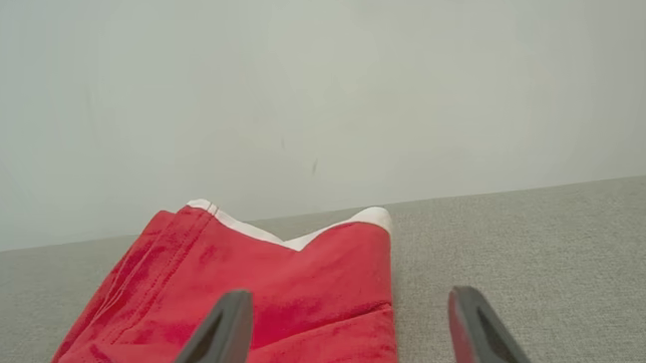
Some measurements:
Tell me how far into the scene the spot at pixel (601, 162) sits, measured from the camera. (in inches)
The spot at pixel (601, 162) appears at a camera distance of 22.8 inches.
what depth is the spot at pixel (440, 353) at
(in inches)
The spot at pixel (440, 353) sits 9.6 inches from the camera.
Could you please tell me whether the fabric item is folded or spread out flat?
The fabric item appears to be folded.
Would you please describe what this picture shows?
A red cloth item with white trim lies on a grey textured surface in front of a plain pale wall, with two gripper fingers visible at the bottom edge.
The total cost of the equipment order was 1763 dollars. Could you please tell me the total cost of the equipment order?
The total cost of the equipment order was 1763 dollars.
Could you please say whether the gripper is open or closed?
It is open.
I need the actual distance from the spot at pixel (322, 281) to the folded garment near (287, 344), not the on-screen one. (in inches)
The segment joining the spot at pixel (322, 281) and the folded garment near (287, 344) has a length of 1.6 inches.
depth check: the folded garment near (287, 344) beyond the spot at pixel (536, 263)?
No.
